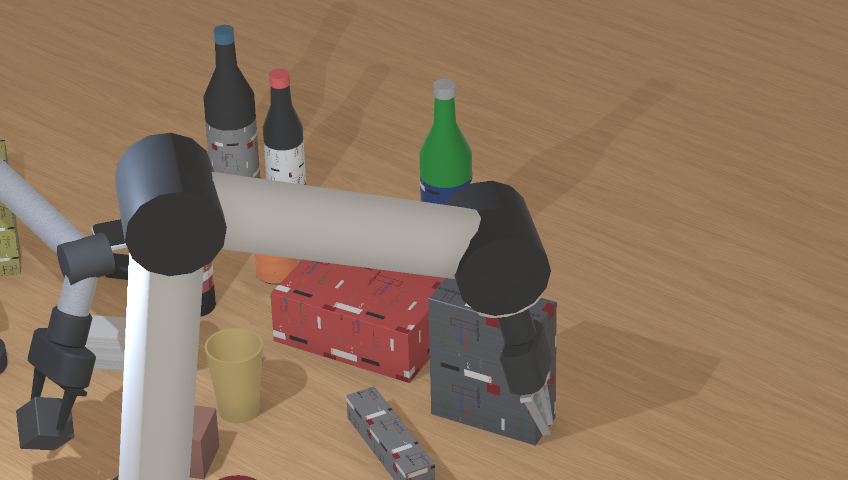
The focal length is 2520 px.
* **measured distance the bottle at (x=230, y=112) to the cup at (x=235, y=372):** 0.52 metres
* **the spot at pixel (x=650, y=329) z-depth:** 3.57 metres
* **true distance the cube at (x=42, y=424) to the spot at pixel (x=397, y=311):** 0.55 metres
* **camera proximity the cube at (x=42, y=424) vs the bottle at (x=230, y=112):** the cube
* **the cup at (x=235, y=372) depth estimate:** 3.36 metres
